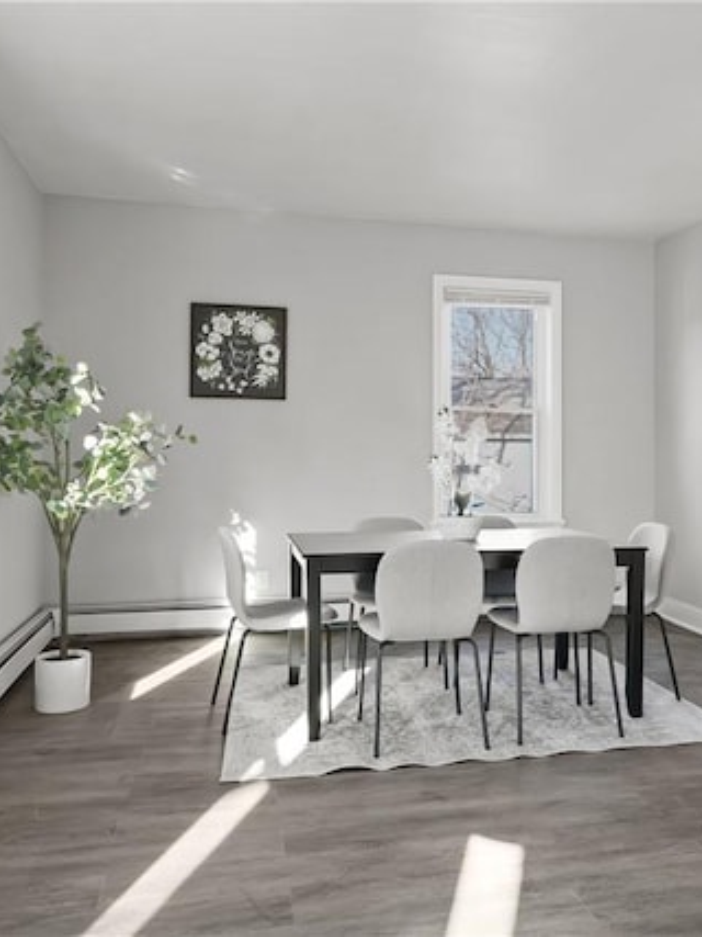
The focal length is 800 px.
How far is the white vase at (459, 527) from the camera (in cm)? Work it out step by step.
Edges: (433, 526), (479, 530)
Real size ≈ 23.6 cm
Size in the image = sqrt((479 - 433)^2 + (530 - 526)^2) = 46 px
Distance from the camera = focal length * real size / size in the image = 800 * 23.6 / 46 = 410.4 cm
